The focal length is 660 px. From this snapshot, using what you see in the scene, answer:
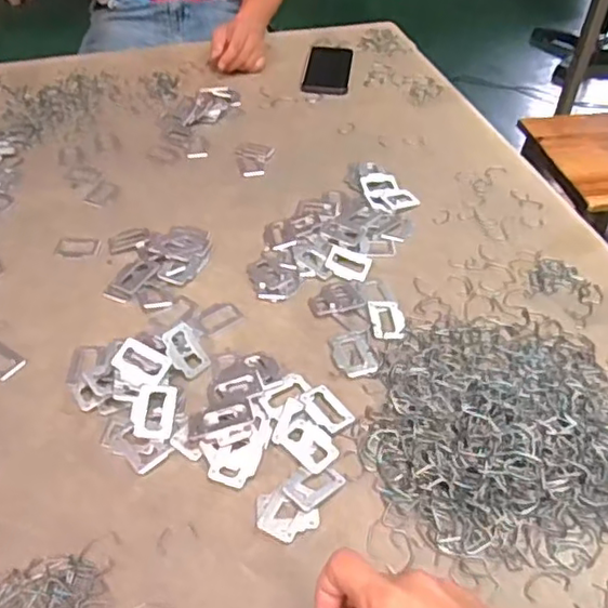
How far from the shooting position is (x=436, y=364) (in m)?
0.68

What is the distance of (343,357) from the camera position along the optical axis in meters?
0.69

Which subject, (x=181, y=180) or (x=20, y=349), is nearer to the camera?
(x=20, y=349)

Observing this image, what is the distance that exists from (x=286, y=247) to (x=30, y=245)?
31.5 centimetres

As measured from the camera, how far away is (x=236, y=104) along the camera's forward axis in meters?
1.06

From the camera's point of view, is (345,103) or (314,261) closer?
(314,261)

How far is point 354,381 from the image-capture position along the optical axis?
0.67 metres

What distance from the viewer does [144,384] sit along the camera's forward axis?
2.058ft

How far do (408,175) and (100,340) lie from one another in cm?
49.4

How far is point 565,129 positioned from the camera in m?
1.40

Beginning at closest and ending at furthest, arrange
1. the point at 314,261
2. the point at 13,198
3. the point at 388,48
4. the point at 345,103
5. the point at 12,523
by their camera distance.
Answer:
the point at 12,523 < the point at 314,261 < the point at 13,198 < the point at 345,103 < the point at 388,48

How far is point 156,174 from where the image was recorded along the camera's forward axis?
3.049 ft

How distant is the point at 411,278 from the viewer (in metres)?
0.79

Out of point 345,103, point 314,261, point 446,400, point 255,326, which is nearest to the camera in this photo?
point 446,400

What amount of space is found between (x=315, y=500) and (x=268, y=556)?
6.0cm

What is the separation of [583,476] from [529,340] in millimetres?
176

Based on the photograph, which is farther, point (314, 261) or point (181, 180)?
point (181, 180)

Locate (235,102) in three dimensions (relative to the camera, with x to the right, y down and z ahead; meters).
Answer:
(-0.112, -0.328, 1.070)

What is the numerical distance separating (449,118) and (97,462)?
769mm

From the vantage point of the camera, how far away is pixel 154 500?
56.8 cm

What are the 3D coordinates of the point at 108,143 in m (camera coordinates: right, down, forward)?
(-0.294, -0.242, 0.987)

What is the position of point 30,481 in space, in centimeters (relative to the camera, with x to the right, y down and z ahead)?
(-24.2, 15.8, 58.3)

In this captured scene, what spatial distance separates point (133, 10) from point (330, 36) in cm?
44.6
